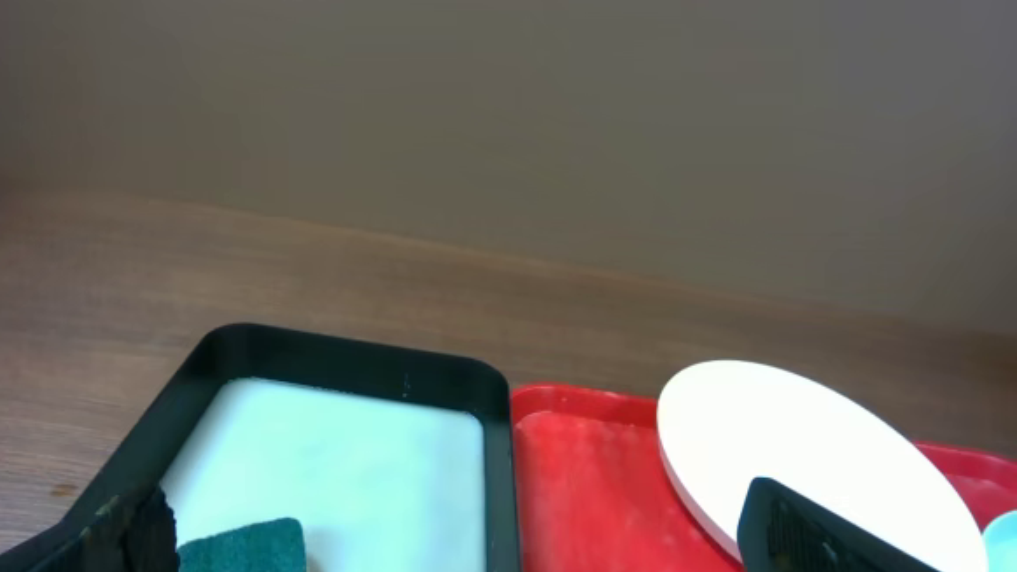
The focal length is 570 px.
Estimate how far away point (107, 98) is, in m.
0.551
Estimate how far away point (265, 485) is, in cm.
29.6
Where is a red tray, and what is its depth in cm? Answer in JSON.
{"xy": [622, 560], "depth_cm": 29.6}
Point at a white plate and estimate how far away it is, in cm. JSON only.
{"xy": [755, 422], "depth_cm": 40.0}
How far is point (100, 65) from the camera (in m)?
0.535
